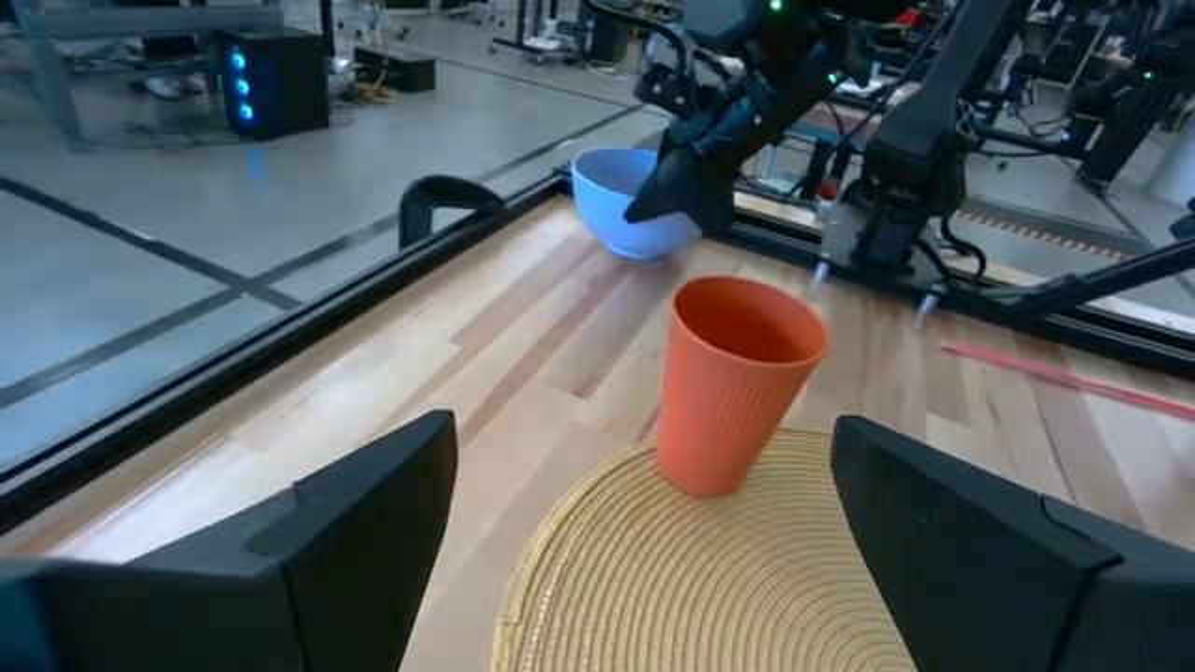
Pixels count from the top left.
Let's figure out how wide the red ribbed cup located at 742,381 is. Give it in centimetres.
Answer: Around 7.0 centimetres, I'd say.
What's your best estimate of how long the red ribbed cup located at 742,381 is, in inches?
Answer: Roughly 4.9 inches at its longest.
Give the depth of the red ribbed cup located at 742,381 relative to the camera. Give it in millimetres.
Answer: The depth is 295 millimetres.
